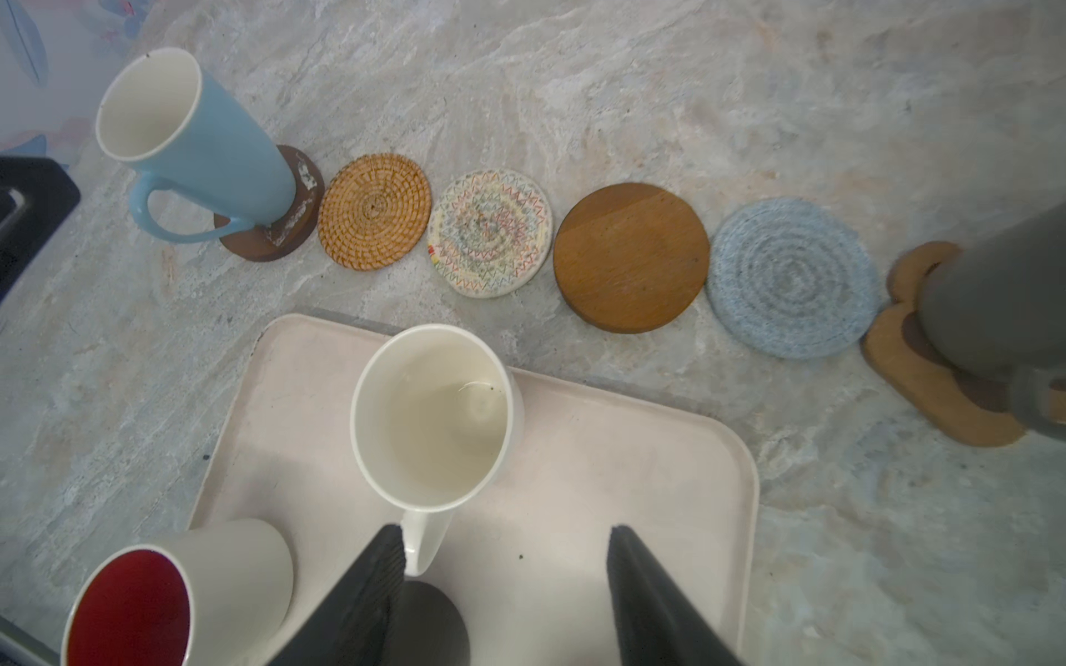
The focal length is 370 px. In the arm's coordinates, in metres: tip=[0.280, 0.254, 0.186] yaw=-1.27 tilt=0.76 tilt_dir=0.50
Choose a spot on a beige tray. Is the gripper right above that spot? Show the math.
Beige tray: at (612, 459)
Spot straight below the gripper: (547, 483)
Gap right in the image: about 0.044 m
Gap up in the image: about 0.015 m
Image right, in the arm's axes = (cos(yaw), sin(yaw)) = (cos(-1.27), sin(-1.27)) = (0.296, -0.955)
Image up, in the arm's axes = (-sin(yaw), cos(yaw)) = (0.955, 0.296)
Move = gap right * image right + gap up * image up = 0.044 * (0.296, -0.955) + 0.015 * (0.955, 0.296) = (0.027, -0.038) m
Target = tip + move = (0.280, 0.254) + (0.027, -0.038) = (0.307, 0.216) m
Distance to move = sqrt(0.027^2 + (-0.038)^2) = 0.047 m
Lined up (within 0.02 m)? 0.047 >= 0.02, so no
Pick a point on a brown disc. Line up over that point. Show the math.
Brown disc: at (630, 241)
Spot straight below the gripper: (547, 483)
Gap right in the image: about 0.069 m
Gap up in the image: about 0.158 m
Image right, in the arm's axes = (cos(yaw), sin(yaw)) = (cos(-1.27), sin(-1.27)) = (0.296, -0.955)
Image up, in the arm's axes = (-sin(yaw), cos(yaw)) = (0.955, 0.296)
Move = gap right * image right + gap up * image up = 0.069 * (0.296, -0.955) + 0.158 * (0.955, 0.296) = (0.171, -0.019) m
Target = tip + move = (0.280, 0.254) + (0.171, -0.019) = (0.451, 0.235) m
Distance to move = sqrt(0.171^2 + (-0.019)^2) = 0.172 m
Lined up before the move (within 0.02 m)? 0.172 >= 0.02, so no
